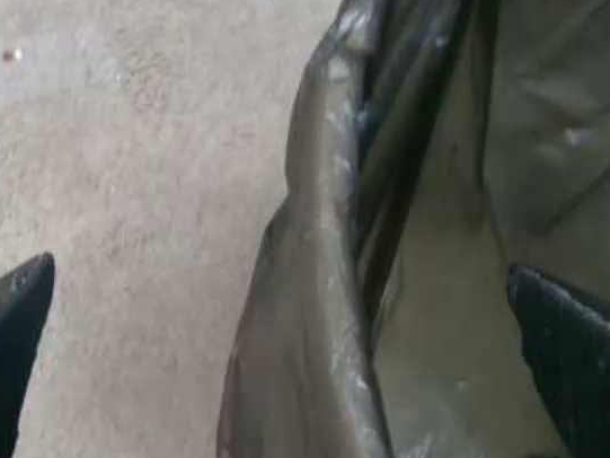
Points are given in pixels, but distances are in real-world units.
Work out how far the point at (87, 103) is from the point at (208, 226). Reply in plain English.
Around 0.115 m, point to point.

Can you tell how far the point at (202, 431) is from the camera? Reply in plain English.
That's 0.341 m.

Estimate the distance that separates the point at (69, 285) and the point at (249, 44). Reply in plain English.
Estimated: 0.223 m.

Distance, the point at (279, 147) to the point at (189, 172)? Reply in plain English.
approx 0.077 m

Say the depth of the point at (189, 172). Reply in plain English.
It's roughly 0.411 m from the lens.

